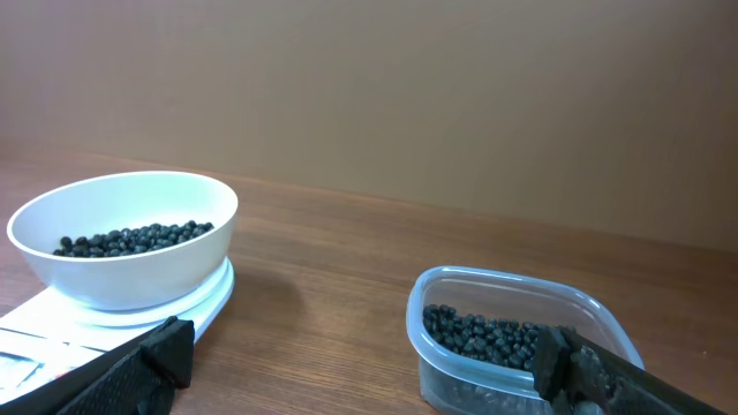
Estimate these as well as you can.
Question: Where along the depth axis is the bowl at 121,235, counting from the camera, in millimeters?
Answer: 361

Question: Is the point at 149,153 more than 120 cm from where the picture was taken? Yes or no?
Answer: no

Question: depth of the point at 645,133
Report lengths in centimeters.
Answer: 52.3

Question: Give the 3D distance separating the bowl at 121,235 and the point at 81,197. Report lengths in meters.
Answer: 0.049

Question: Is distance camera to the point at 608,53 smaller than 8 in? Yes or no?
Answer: no

